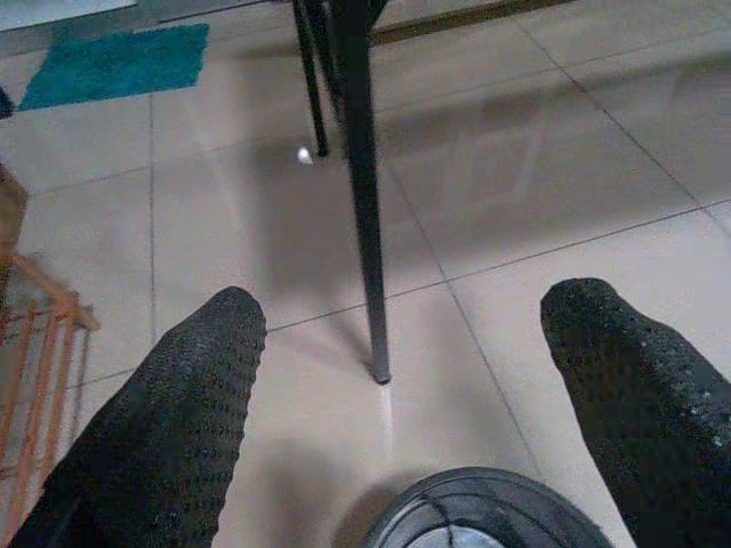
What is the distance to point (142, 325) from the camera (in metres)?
0.88

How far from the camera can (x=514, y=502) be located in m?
0.51

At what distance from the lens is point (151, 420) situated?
0.202 ft

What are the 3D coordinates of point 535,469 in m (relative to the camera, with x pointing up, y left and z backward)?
(-0.303, -0.257, -0.704)

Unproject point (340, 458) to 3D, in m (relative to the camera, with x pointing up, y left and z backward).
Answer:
(-0.298, 0.042, -0.737)

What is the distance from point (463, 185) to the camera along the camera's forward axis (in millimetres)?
1027

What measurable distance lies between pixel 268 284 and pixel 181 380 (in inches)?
34.07

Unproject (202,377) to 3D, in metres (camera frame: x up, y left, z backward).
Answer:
(-0.016, 0.025, -0.071)

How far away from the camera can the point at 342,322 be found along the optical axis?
864 millimetres

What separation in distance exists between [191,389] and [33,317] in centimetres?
102.6

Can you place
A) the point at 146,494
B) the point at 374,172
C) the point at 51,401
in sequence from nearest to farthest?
the point at 146,494
the point at 374,172
the point at 51,401

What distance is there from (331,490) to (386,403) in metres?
0.16

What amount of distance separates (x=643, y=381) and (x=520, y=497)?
504 millimetres

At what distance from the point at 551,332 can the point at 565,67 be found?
1344 millimetres

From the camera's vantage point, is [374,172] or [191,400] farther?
[374,172]

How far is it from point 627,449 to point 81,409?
0.92 meters

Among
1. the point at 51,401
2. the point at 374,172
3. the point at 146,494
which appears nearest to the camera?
the point at 146,494

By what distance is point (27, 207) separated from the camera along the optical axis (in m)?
1.07

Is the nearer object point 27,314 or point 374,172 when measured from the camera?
point 374,172

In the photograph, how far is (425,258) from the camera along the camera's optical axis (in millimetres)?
931

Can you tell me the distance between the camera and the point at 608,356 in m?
0.08

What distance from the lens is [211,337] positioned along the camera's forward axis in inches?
3.03
